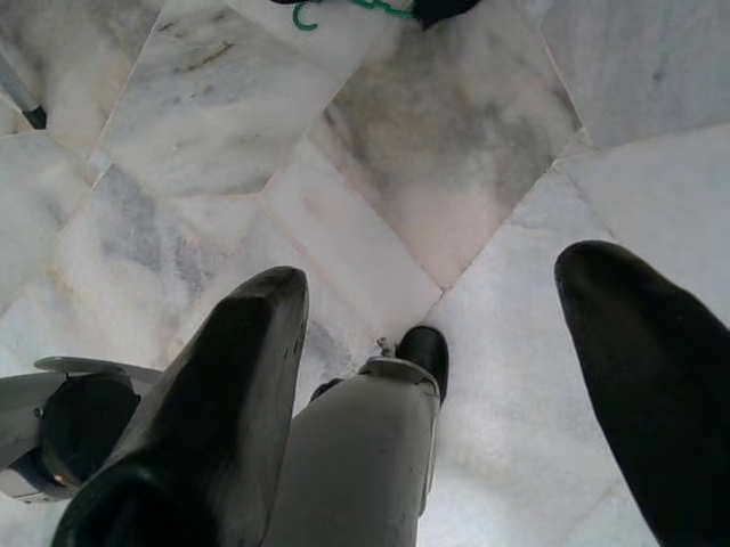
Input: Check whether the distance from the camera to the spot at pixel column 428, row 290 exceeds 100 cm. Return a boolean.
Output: false
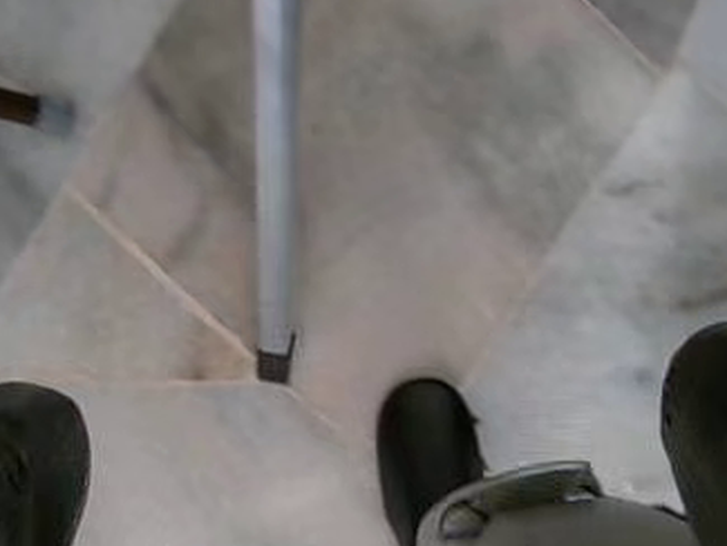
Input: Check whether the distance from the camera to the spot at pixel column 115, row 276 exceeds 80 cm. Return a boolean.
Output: false
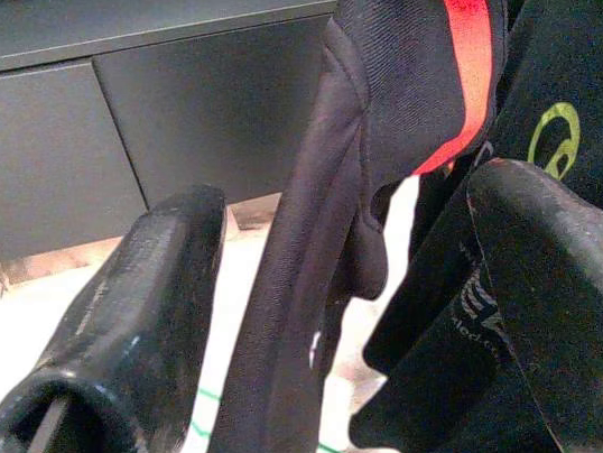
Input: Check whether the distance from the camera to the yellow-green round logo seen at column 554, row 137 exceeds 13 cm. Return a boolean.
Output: true
